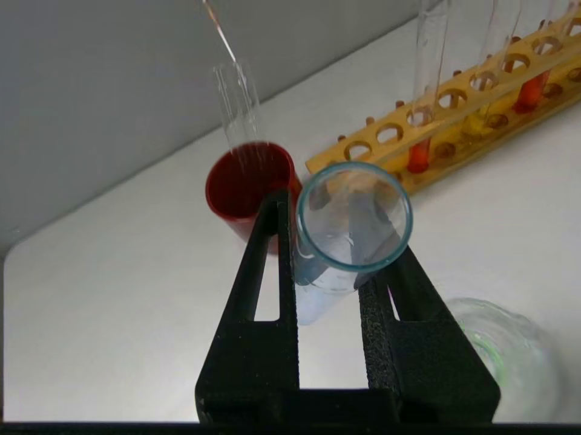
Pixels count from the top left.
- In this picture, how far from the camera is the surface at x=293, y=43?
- about 46.2 cm
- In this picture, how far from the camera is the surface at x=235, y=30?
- about 41.8 cm
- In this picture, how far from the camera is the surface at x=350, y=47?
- about 50.2 cm
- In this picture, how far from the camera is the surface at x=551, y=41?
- about 32.0 cm
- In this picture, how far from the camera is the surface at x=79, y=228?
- about 50.8 cm
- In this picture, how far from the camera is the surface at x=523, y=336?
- about 30.5 cm
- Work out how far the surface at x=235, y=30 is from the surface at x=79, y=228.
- about 32.0 cm
